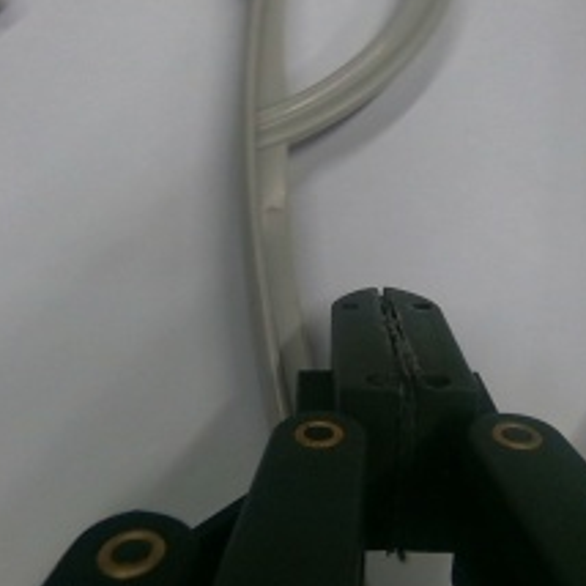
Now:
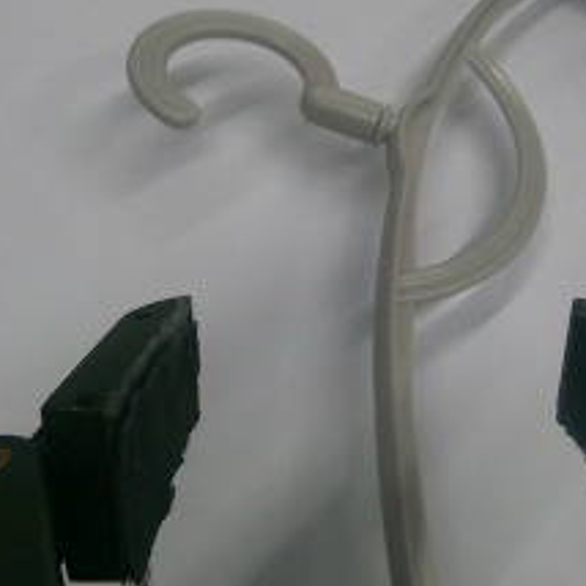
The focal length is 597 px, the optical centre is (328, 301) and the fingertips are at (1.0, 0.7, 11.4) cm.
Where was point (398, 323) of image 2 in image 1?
[257, 174]
